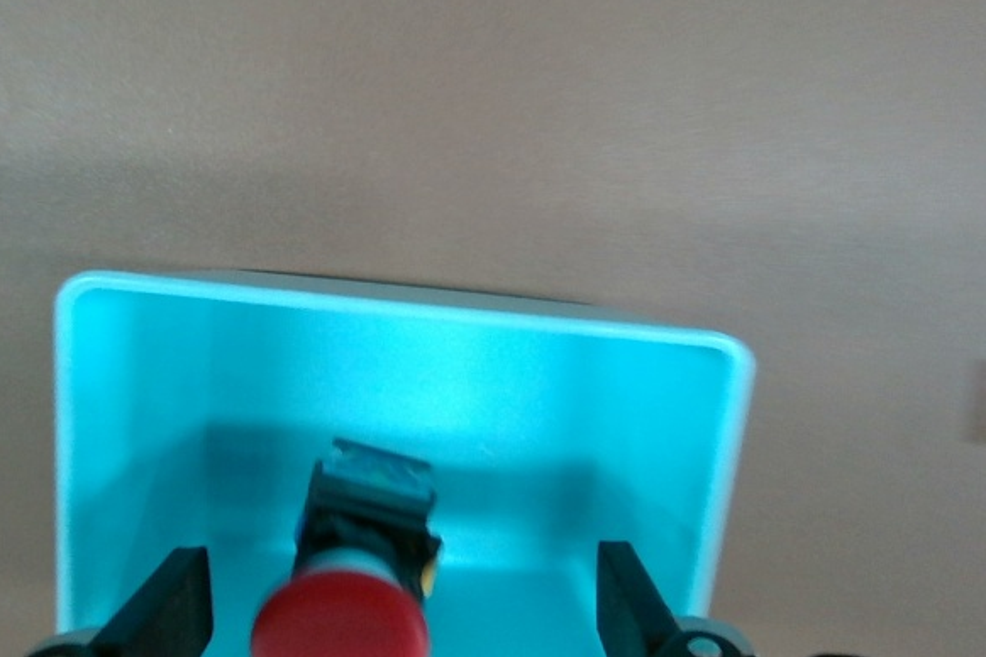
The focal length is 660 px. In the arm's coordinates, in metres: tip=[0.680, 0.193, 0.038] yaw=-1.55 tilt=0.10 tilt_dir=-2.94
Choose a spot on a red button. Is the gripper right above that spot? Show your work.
Red button: at (339, 640)
Going straight down, the gripper lands at: (407, 560)
Offset right in the image ≈ -0.013 m
Offset up in the image ≈ -0.003 m
Image right, in the arm's axes = (cos(yaw), sin(yaw)) = (cos(-1.55), sin(-1.55)) = (0.021, -1.000)
Image up, in the arm's axes = (-sin(yaw), cos(yaw)) = (1.000, 0.021)
Move = offset right * image right + offset up * image up = -0.013 * (0.021, -1.000) + (-0.003) * (1.000, 0.021) = (-0.003, 0.013) m
Goal = tip + move = (0.680, 0.193) + (-0.003, 0.013) = (0.677, 0.206) m
Length of the move = sqrt((-0.003)^2 + 0.013^2) = 0.013 m
Lined up (within 0.02 m)? 0.013 < 0.02, so yes
